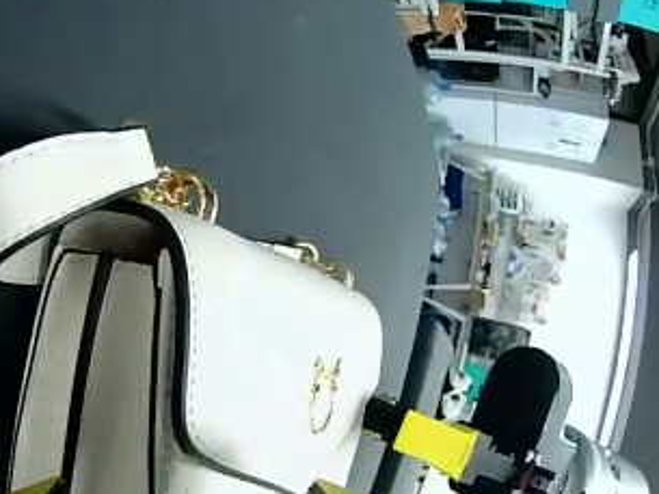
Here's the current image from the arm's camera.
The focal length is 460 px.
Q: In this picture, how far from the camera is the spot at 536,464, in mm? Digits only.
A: 267
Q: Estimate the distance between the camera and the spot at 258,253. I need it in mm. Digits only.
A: 133
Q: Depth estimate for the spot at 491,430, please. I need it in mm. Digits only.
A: 302
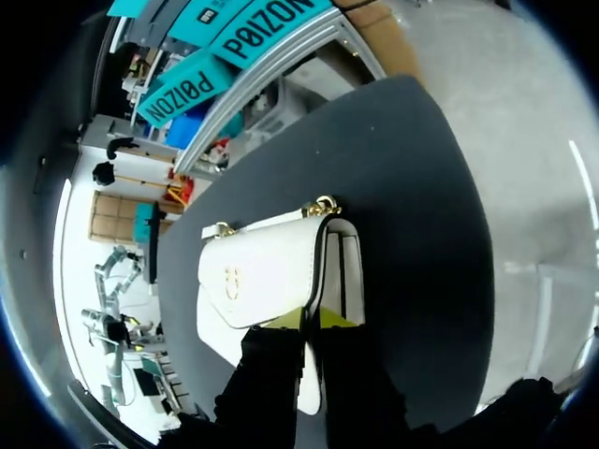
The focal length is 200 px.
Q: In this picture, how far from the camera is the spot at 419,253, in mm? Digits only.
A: 122
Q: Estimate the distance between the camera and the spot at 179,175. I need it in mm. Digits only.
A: 3001
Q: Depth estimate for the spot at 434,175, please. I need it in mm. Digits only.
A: 120
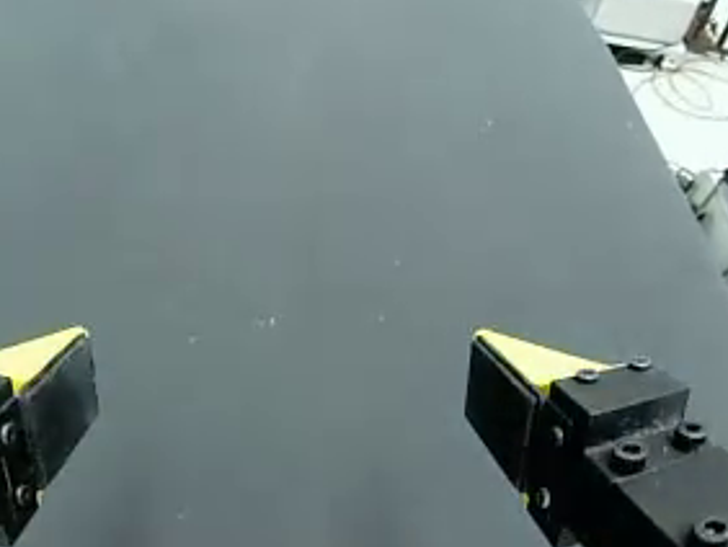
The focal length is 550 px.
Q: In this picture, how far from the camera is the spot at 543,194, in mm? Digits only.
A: 354
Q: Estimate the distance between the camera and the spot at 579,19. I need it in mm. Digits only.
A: 490
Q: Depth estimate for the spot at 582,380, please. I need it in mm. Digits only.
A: 89
